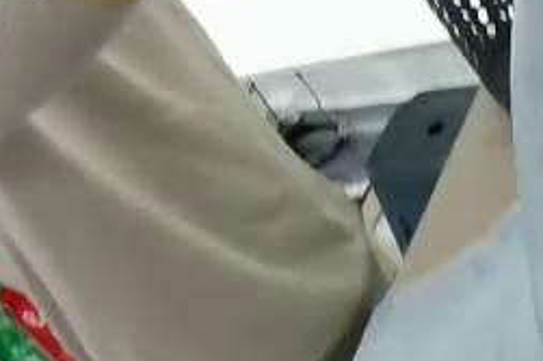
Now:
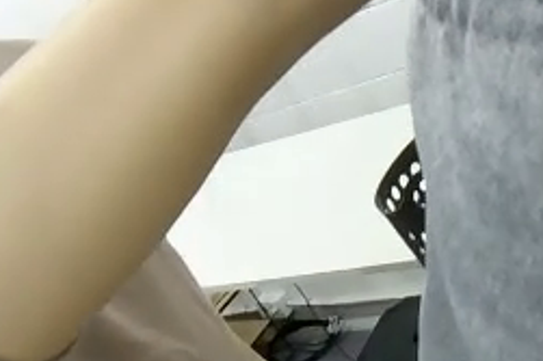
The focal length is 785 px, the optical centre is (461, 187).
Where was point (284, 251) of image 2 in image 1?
[298, 40]
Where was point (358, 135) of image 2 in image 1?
out of view
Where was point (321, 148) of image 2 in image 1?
out of view
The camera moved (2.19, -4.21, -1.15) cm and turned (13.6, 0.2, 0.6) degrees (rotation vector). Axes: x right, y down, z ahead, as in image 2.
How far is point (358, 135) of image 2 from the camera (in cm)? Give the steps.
Match in image 1: out of view, so can't triangulate
Depth by eye ≈ 155.1 cm
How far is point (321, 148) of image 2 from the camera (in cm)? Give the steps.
Match in image 1: out of view, so can't triangulate
Depth by eye ≈ 157.2 cm
